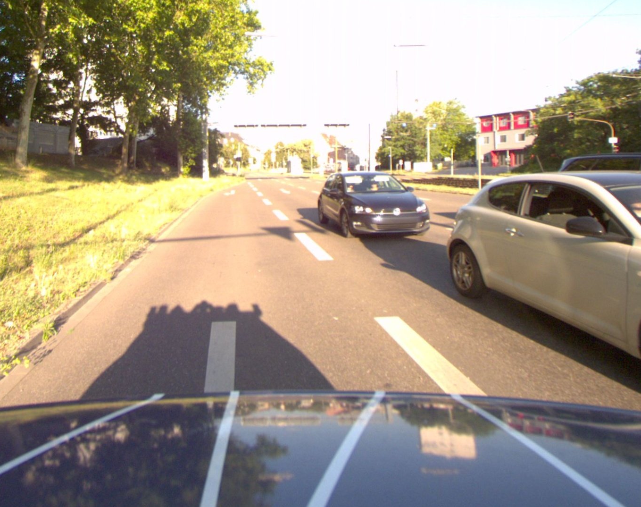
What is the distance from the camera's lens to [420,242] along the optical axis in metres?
10.1

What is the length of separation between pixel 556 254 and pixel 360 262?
4.07 m

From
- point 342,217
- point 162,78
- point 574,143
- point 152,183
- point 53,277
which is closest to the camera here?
point 53,277

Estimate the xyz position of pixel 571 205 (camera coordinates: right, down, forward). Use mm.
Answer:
(2035, -445, 4083)

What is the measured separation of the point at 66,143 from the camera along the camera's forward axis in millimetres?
35750

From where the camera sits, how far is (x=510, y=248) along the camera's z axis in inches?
177

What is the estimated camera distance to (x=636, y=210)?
384 centimetres

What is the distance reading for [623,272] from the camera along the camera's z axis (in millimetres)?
3482

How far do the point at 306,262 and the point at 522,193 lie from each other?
3.97 m

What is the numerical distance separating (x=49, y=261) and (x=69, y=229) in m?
3.11

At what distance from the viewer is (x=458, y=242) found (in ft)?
17.9

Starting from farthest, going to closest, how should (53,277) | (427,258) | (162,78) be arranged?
(162,78) > (427,258) > (53,277)

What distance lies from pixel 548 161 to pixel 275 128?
4089 cm

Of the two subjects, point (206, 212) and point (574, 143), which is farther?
point (574, 143)

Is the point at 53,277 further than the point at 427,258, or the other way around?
the point at 427,258

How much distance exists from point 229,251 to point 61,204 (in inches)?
320

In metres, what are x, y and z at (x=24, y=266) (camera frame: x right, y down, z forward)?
(-4.78, 0.28, 6.28)

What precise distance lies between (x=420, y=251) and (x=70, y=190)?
15.0 m

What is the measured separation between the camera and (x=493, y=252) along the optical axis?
15.8 feet

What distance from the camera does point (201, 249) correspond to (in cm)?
908

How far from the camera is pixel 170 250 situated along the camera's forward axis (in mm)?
8968

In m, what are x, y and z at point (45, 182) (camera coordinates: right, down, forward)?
(-11.88, -2.86, 16.38)

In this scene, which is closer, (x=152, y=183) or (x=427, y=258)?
(x=427, y=258)
